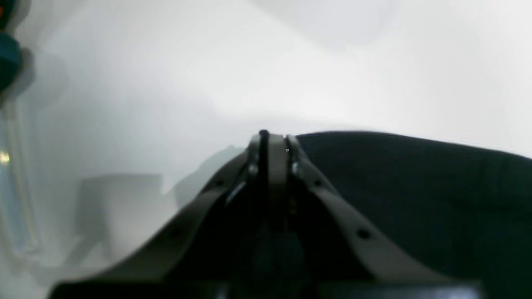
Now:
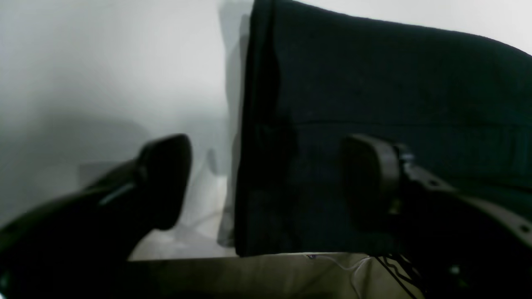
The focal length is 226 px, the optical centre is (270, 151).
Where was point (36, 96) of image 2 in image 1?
out of view
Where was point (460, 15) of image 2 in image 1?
out of view
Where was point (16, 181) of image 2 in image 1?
out of view
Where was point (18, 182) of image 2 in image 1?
out of view
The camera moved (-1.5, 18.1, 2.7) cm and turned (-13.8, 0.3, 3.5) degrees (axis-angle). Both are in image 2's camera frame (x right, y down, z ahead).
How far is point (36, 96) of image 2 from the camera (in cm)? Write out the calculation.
Same point in image 1: out of view, so can't triangulate
Depth ≈ 14.0 cm
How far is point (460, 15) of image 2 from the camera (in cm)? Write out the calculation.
Same point in image 1: out of view, so can't triangulate
Depth ≈ 16.6 cm
